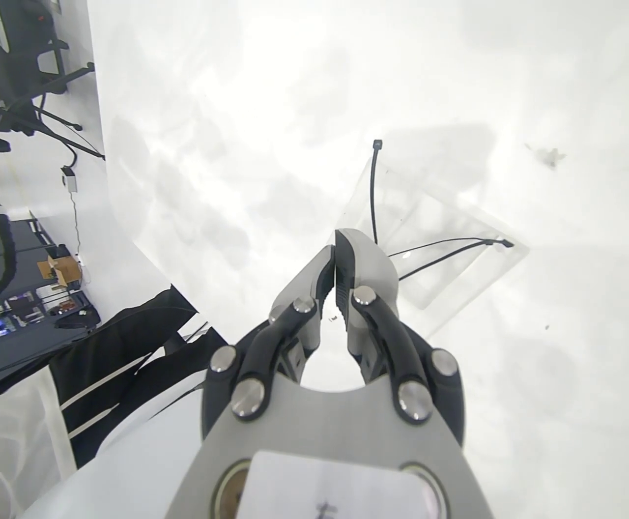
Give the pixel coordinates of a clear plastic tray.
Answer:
(492, 221)

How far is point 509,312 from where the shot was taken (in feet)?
0.486

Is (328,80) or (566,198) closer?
(566,198)

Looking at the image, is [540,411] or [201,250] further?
[201,250]

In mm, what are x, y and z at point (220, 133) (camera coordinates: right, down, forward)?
(-120, -115, 232)

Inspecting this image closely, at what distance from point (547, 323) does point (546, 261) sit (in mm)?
42

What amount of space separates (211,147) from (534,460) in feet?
1.338

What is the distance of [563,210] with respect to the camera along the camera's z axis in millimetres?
121

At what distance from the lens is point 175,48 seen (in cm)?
22.8

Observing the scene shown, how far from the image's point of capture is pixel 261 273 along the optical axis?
0.265 metres

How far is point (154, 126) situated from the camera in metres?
0.284

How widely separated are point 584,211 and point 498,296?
6.6cm

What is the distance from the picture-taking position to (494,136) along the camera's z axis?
12.7 centimetres

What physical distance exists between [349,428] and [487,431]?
0.208m

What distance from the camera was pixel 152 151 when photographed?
0.993 ft

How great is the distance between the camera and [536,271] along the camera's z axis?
134 mm

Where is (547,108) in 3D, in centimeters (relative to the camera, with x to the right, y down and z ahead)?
(11.1, -6.9, 11.3)

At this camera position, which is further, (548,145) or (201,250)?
(201,250)
